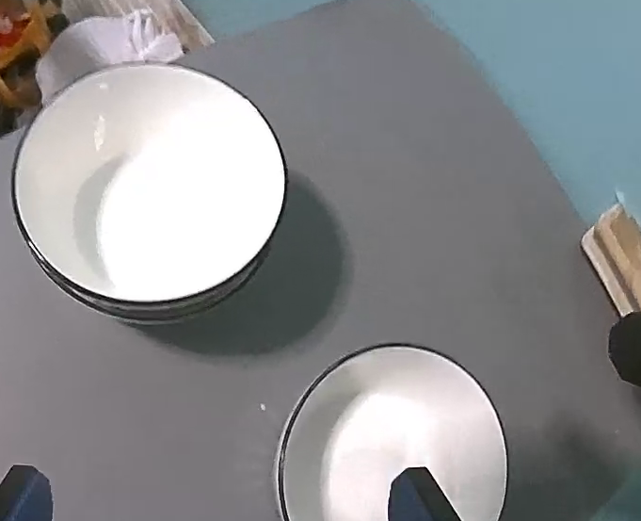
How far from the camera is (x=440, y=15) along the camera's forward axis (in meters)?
0.399

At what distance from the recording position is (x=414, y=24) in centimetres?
39.5

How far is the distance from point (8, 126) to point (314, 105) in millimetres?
588

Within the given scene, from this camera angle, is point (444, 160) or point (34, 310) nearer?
point (34, 310)

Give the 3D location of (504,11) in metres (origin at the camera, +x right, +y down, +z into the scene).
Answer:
(0.130, -0.168, 0.353)

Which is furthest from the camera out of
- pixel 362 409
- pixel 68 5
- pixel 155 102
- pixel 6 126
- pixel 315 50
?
pixel 68 5

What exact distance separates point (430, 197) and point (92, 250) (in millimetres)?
199

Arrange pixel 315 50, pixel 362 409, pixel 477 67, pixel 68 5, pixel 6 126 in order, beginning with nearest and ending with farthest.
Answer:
1. pixel 362 409
2. pixel 315 50
3. pixel 477 67
4. pixel 6 126
5. pixel 68 5

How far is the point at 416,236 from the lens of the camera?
1.093ft

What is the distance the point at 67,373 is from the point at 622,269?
33.2 centimetres

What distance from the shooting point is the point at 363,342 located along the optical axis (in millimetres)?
301

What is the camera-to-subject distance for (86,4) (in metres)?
0.909

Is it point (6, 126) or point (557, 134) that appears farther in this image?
point (6, 126)

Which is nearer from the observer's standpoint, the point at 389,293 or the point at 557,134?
the point at 389,293

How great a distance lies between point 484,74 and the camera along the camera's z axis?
0.399 metres

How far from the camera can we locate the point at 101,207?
262mm

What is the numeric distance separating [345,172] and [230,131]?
0.315 feet

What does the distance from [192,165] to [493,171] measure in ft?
0.657

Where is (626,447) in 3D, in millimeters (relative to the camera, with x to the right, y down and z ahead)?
(214, 118, 340)

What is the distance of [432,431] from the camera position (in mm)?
275

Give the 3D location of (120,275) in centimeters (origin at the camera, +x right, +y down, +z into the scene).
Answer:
(-9.1, 0.6, 25.4)

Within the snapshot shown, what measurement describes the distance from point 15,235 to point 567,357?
0.331 m

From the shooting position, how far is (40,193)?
0.725 ft
